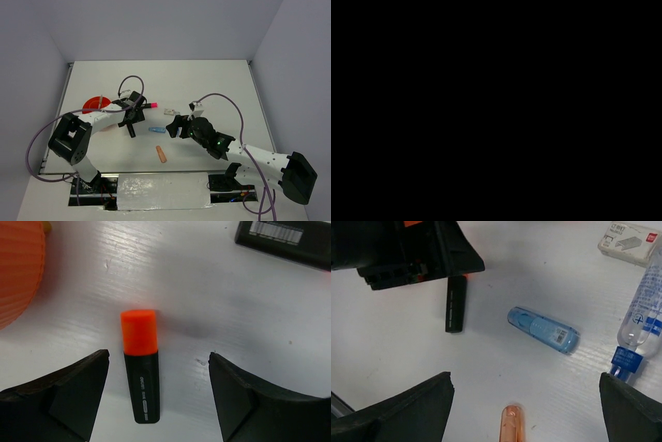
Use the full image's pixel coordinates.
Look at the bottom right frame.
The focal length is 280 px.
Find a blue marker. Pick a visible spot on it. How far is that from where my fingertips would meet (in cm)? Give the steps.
Where the fingertips would meet: pixel (524, 379), depth ~ 14.9 cm
Blue marker: pixel (543, 330), depth ~ 28.3 cm
Forward = object depth - fingertip depth = 28.3 - 14.9 = 13.4 cm
Right of the fingertips ~ 1.3 cm
Down from the fingertips ~ -3.3 cm
Total distance = sqrt(forward**2 + right**2 + down**2) = sqrt(13.4**2 + 1.3**2 + (-3.3)**2) = 13.9 cm
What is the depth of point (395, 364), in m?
0.403
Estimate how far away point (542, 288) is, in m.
0.309
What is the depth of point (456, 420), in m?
0.330
